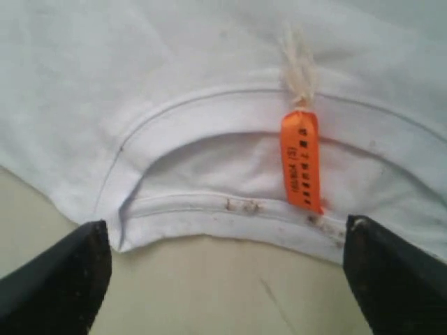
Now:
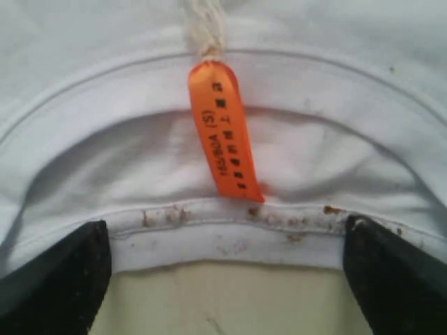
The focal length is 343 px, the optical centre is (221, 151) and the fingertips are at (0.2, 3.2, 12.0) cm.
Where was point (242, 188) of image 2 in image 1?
[307, 203]
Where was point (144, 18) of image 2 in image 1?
[252, 59]
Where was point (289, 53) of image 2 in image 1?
[364, 103]
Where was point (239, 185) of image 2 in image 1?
[305, 200]
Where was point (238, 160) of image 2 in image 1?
[308, 184]
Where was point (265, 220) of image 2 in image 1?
[320, 227]
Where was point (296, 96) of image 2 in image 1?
[363, 137]
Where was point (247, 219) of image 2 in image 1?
[306, 223]
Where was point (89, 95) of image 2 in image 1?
[201, 110]
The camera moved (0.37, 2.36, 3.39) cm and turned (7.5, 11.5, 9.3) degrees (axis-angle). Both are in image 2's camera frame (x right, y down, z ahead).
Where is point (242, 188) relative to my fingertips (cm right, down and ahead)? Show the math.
Same point in image 1: (307, 203)
Lens distortion: small
Without the rotation = (307, 203) rotated by (-7.5, -11.5, -9.3) degrees = (249, 238)
Parallax in y = 238 − 188 = 50 px
Pixels from centre = 238 − 151 = 87 px
Depth = (focal length × move down − pixels from centre × move ahead) / parallax = (343 × 2.36 − 87 × 3.39) / 50 = (809.48 − 294.93) / 50 = 514.55 / 50 = 10.3 cm
Right of the camera = (x − centre x) × depth / focal length = (242 − 221) × 10.3 / 343 = 0.6 cm
Down from the camera = (y − centre y) × depth / focal length = (188 − 151) × 10.3 / 343 = 1.1 cm
Offset = (right, down, depth) − fingertips = (0.6, 1.1, 10.3) − (0.2, 3.2, 12.0) = (0.4, -2.1, -1.7) cm
If I closed now, would that point be between the fingertips? no
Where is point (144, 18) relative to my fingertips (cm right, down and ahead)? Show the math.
Same point in image 1: (252, 59)
Lens distortion: small
Without the rotation = (252, 59) rotated by (-7.5, -11.5, -9.3) degrees = (172, 107)
Parallax in y = 107 − 18 = 89 px
Pixels from centre = 107 − 151 = -44 px
Depth = (focal length × move down − pixels from centre × move ahead) / parallax = (343 × 2.36 − (-44) × 3.39) / 89 = (809.48 − (-149.16)) / 89 = 958.64 / 89 = 10.8 cm
Right of the camera = (x − centre x) × depth / focal length = (144 − 221) × 10.8 / 343 = -2.4 cm
Down from the camera = (y − centre y) × depth / focal length = (18 − 151) × 10.8 / 343 = -4.2 cm
Offset = (right, down, depth) − fingertips = (-2.4, -4.2, 10.8) − (0.2, 3.2, 12.0) = (-2.6, -7.4, -1.2) cm
If I closed now, would that point be between the fingertips? no
